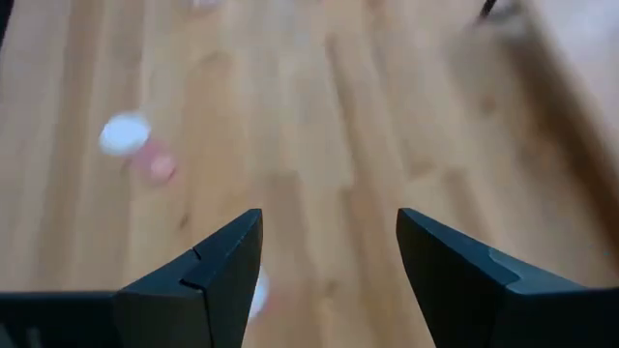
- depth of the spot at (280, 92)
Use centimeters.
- It's roughly 28 cm from the lens.
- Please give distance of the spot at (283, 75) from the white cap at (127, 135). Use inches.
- ~6 in
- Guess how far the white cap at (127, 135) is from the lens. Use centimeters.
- Roughly 27 cm.
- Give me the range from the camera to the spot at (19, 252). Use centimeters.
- Maybe 24 cm.
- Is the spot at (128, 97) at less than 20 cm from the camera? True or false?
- False.
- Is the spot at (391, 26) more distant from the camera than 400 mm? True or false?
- False.
